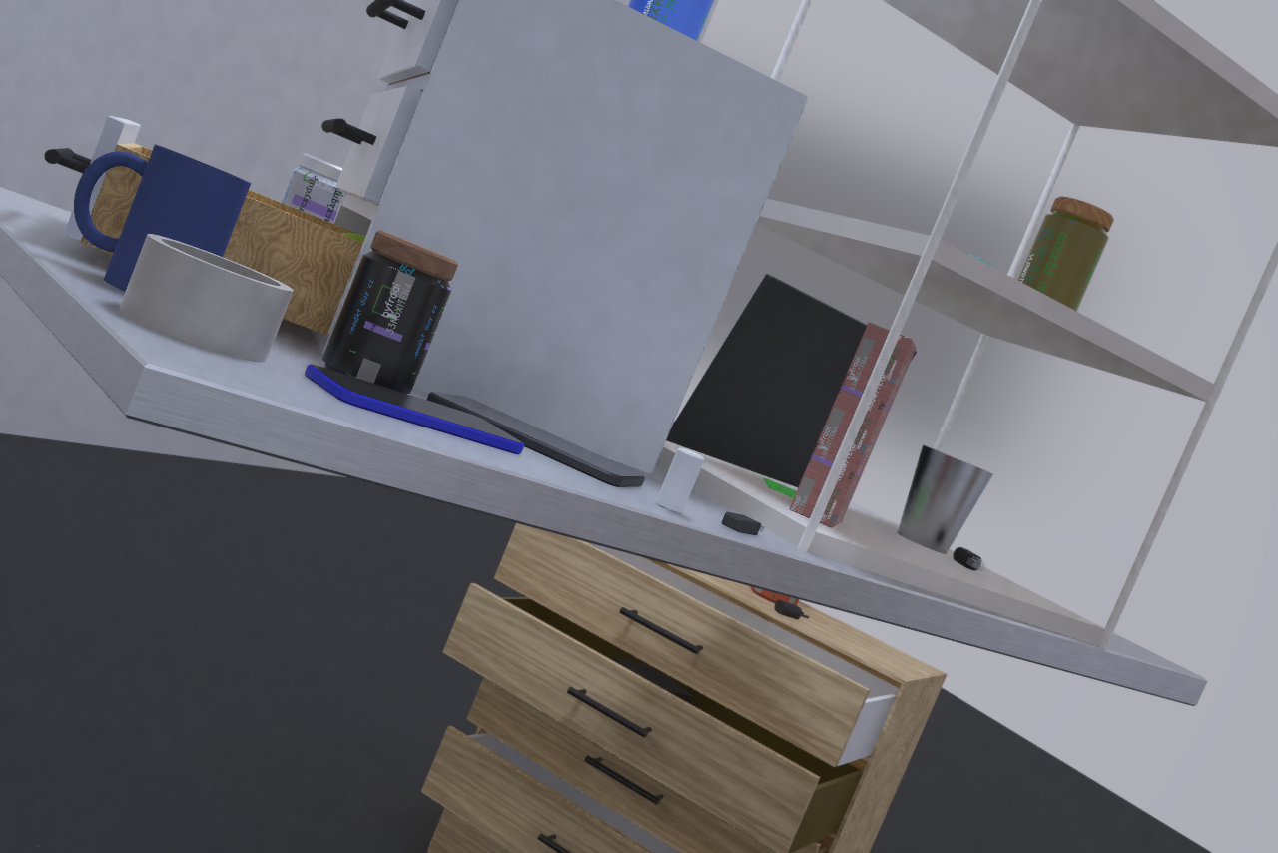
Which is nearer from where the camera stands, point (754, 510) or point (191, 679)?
point (754, 510)

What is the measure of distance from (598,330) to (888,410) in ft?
0.88

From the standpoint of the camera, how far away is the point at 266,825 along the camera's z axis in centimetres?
229.3

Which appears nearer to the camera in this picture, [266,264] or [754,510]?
[266,264]

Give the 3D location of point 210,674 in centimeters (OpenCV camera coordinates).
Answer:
(-88.3, 51.1, 283.8)

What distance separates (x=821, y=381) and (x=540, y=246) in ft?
1.65

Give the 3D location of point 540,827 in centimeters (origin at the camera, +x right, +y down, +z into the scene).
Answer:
(-15.8, 64.4, 221.6)

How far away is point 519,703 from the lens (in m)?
2.32

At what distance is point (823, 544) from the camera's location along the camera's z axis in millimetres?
1057

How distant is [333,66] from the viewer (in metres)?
4.51

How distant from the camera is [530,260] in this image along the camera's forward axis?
107.0cm

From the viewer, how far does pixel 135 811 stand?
85.13 inches

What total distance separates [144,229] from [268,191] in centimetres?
371.9

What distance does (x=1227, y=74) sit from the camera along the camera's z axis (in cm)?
113.0

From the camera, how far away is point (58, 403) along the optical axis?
13.498 feet

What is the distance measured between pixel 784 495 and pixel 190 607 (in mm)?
2290

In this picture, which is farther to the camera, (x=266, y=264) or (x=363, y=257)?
(x=266, y=264)
